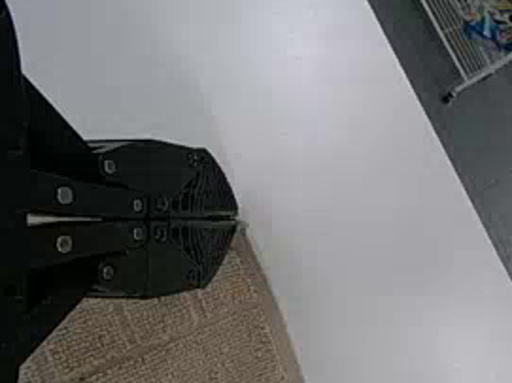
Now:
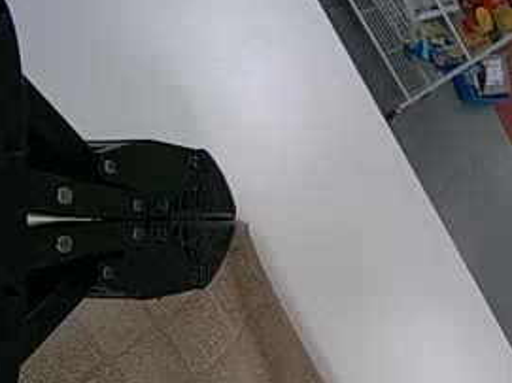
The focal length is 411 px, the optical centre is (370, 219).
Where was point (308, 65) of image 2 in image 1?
[318, 22]
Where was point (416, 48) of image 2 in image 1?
[477, 25]
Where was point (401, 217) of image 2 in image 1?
[426, 214]
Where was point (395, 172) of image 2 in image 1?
[423, 158]
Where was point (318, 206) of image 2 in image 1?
[317, 197]
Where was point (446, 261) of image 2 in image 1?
[482, 269]
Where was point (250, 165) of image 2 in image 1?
[231, 143]
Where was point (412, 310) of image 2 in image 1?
[433, 329]
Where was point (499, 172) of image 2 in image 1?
out of view
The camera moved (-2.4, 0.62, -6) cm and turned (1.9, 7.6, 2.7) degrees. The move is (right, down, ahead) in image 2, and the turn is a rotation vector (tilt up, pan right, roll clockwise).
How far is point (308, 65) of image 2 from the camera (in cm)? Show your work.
In image 1: (318, 22)
Lens distortion: small
Without the rotation = (318, 22) rotated by (-1.9, -7.6, -2.7) degrees = (253, 37)
Parallax in x = 253 − 308 = -55 px
Pixels from centre = 253 − 370 = -117 px
Depth = (focal length × move right − pixels from centre × move ahead) / parallax = (411 × (-2.4) − (-117) × (-6)) / (-55) = (-986.4 − 702) / (-55) = -1688.4 / (-55) = 30.7 cm
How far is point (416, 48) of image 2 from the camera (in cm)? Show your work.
In image 1: (477, 25)
Lens distortion: small
Without the rotation = (477, 25) rotated by (-1.9, -7.6, -2.7) degrees = (411, 42)
Parallax in y = 42 − 48 = -6 px, too small to triangulate
Depth ≈ 141.2 cm
